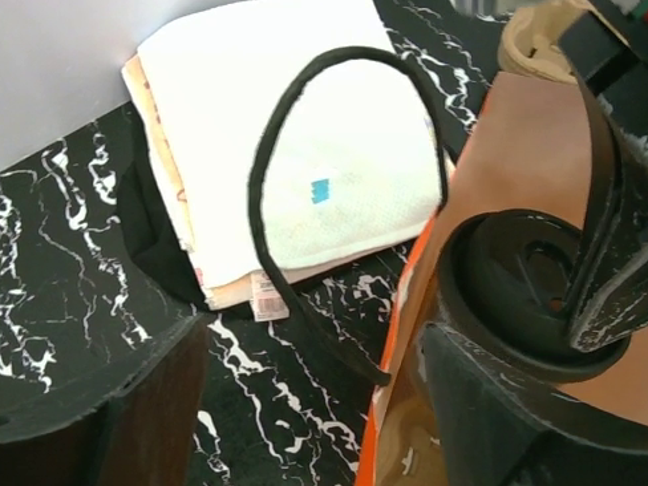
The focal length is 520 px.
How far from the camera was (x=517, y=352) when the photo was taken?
206mm

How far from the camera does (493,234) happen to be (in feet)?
0.752

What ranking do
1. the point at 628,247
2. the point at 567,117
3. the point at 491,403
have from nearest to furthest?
the point at 491,403, the point at 628,247, the point at 567,117

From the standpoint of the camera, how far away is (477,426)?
0.329 ft

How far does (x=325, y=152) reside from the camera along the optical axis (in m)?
0.484

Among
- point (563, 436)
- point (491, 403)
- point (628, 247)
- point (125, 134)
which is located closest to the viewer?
point (563, 436)

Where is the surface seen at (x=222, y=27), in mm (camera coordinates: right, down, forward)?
(-98, -207, 507)

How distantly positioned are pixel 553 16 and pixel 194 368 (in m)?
0.535

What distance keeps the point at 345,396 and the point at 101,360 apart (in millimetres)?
218

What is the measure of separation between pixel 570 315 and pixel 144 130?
44.5 centimetres

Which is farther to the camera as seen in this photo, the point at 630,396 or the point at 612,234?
the point at 630,396

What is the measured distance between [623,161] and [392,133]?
1.178 feet

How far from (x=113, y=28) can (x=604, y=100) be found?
0.482 meters

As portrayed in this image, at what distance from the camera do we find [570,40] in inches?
5.23

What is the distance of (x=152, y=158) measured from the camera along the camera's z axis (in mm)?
499

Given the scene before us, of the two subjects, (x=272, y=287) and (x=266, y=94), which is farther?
(x=266, y=94)

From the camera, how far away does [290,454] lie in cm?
41.5

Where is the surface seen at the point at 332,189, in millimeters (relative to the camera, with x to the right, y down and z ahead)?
(8, -49, 477)

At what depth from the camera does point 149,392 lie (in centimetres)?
9.6

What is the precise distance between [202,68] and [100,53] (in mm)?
101

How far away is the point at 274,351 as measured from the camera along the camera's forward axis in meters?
0.449

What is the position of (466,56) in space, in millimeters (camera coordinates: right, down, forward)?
(154, -201, 567)

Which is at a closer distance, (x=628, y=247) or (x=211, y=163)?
(x=628, y=247)
